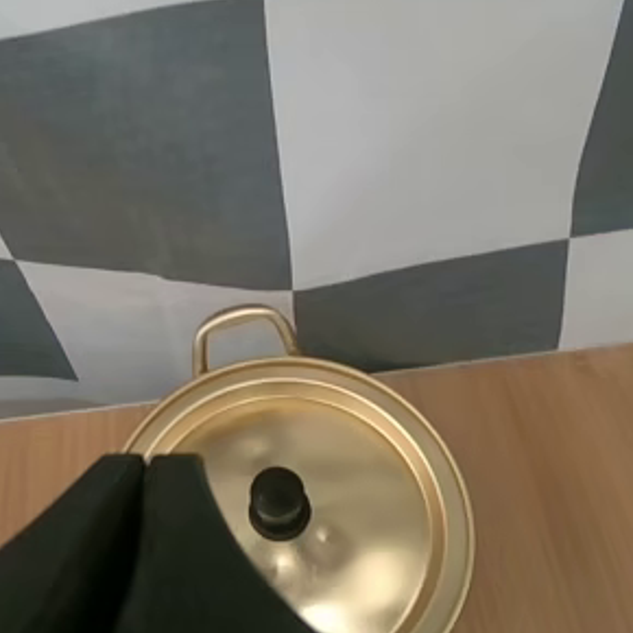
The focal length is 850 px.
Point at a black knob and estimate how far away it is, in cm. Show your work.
Pixel: (278, 511)
Opposite edges: (280, 468), (280, 540)
Size in the image = 540 - 468 = 72 px
True size ≈ 3.2 cm
Depth = focal length · true size / size in the image = 850 · 3.2 / 72 = 37.8 cm
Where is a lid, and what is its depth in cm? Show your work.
Pixel: (341, 496)
Opposite edges: (194, 355), (458, 610)
Size in the image = √((458 - 194)² + (610 - 355)²) = 367 px
True size ≈ 17.3 cm
Depth = focal length · true size / size in the image = 850 · 17.3 / 367 = 40.1 cm
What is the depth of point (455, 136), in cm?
42.1
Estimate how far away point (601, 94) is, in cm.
41.0
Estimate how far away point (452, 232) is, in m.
0.459
